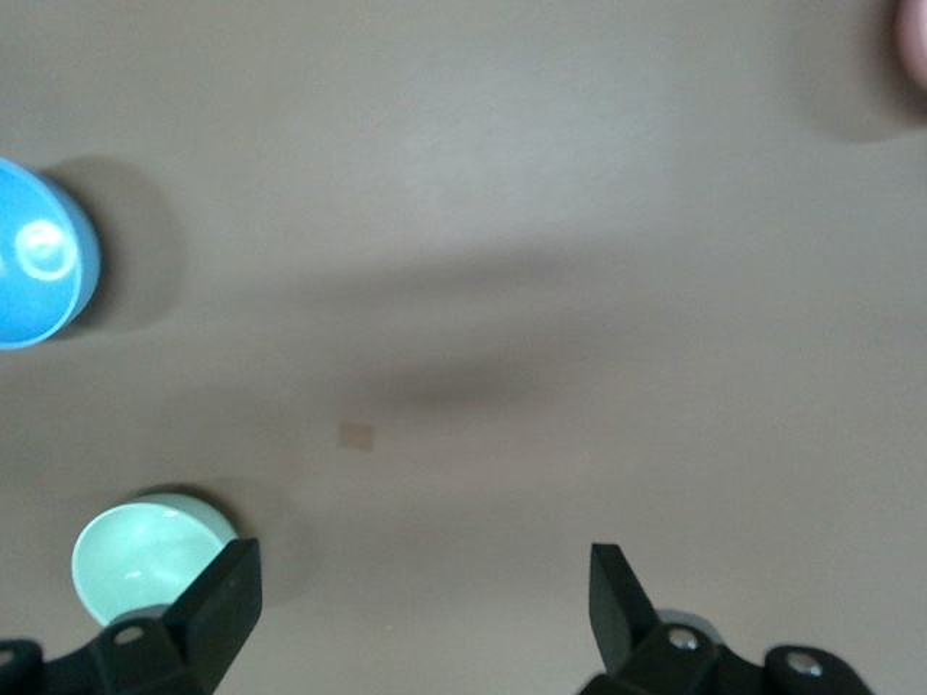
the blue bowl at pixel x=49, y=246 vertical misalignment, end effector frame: up: 10.8cm
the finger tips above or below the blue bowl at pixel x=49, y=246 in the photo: below
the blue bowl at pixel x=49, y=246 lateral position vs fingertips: left: 31.0cm
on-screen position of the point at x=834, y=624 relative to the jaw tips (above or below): below
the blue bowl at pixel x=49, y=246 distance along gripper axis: 28.4cm
